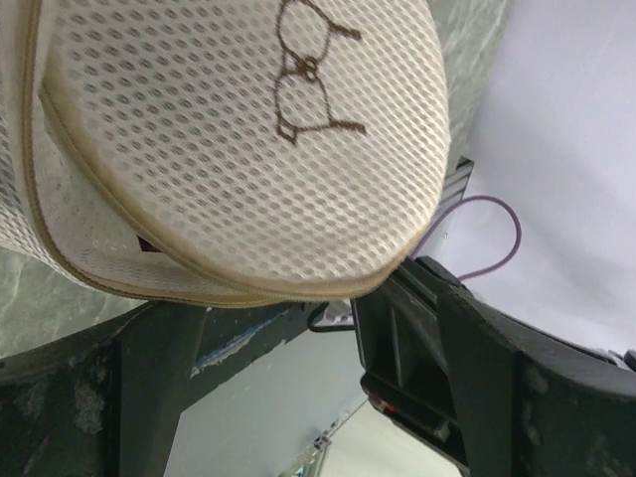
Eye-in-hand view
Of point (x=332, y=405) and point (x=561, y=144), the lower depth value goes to point (x=561, y=144).
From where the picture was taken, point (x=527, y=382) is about 0.078 meters away.
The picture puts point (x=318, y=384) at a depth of 0.662 meters.
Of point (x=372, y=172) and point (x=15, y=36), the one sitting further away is point (x=372, y=172).
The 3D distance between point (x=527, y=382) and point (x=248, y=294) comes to 0.085 meters.
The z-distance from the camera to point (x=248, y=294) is 0.137 meters.
